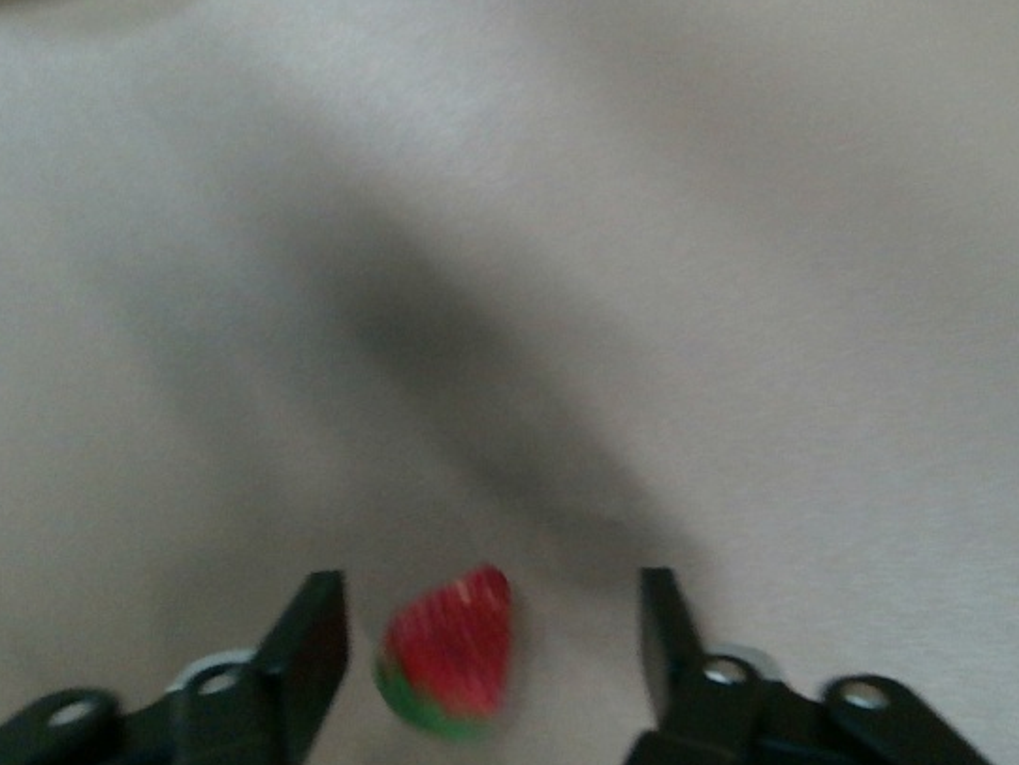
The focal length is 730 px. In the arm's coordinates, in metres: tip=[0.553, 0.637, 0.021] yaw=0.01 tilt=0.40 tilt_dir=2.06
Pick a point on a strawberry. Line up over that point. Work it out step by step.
Strawberry: pixel (447, 645)
Spot straight below the gripper: (499, 604)
Error right in the picture ≈ -0.010 m
Error up in the picture ≈ -0.008 m
Picture right, in the arm's axes = (cos(yaw), sin(yaw)) = (cos(0.01), sin(0.01)) = (1.000, 0.010)
Picture up, in the arm's axes = (-sin(yaw), cos(yaw)) = (-0.010, 1.000)
Move = error right * picture right + error up * picture up = -0.010 * (1.000, 0.010) + (-0.008) * (-0.010, 1.000) = (-0.010, -0.008) m
Goal = tip + move = (0.553, 0.637) + (-0.010, -0.008) = (0.543, 0.629) m
Distance to move = sqrt((-0.010)^2 + (-0.008)^2) = 0.013 m
Already lined up (within 0.02 m)? 0.013 < 0.02, so yes
